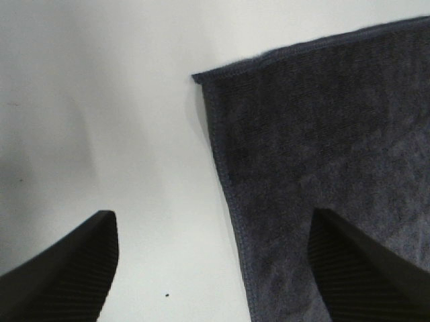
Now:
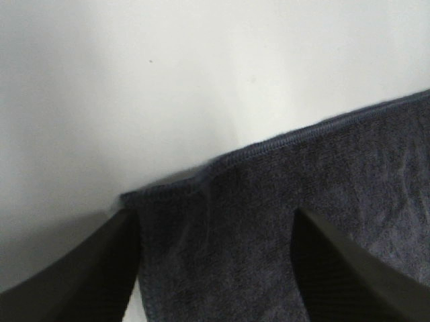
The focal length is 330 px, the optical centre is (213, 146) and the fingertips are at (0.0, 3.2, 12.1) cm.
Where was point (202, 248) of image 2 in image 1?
[255, 119]
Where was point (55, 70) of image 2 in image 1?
out of view
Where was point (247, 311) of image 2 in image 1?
[288, 173]
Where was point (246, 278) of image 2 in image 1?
[288, 148]
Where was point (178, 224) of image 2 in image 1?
[237, 97]
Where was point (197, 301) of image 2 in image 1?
[251, 156]
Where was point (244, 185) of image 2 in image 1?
[290, 76]
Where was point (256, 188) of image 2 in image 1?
[299, 80]
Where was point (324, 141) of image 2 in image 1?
[360, 46]
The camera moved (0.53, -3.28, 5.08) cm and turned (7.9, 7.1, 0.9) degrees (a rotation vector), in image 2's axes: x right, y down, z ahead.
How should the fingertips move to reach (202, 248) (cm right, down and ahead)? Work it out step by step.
In image 1: (255, 119)
Lens distortion: small
Without the rotation = (255, 119) rotated by (-7.9, -7.1, -0.9) degrees = (214, 164)
Disparity in y = 164 - 248 = -84 px
Pixels from centre = 164 - 146 = 18 px
Depth = (focal length · move down - pixels from centre · move ahead) / disparity = (330 · (-3.28) - 18 · 5.08) / (-84) = (-1082.4 - 91.44) / (-84) = -1173.84 / (-84) = 14.0 cm
Right of the camera = (x - centre x) · depth / focal length = (202 - 213) · 14.0 / 330 = -0.5 cm
Down from the camera = (y - centre y) · depth / focal length = (248 - 146) · 14.0 / 330 = 4.3 cm
Offset = (right, down, depth) - fingertips = (-0.5, 4.3, 14.0) - (0.0, 3.2, 12.1) = (-0.5, 1.1, 1.9) cm
If I closed now, would that point be between the fingertips? maybe
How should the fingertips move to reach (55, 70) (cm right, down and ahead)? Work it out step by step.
In image 1: out of view, so can't triangulate
Depth ≈ 10.8 cm
Right of the camera = (x - centre x) · depth / focal length = (55 - 213) · 10.8 / 330 = -5.2 cm
Down from the camera = (y - centre y) · depth / focal length = (70 - 146) · 10.8 / 330 = -2.5 cm
Offset = (right, down, depth) - fingertips = (-5.2, -2.5, 10.8) - (0.0, 3.2, 12.1) = (-5.2, -5.7, -1.3) cm
If I closed now, would that point be between the fingertips? no
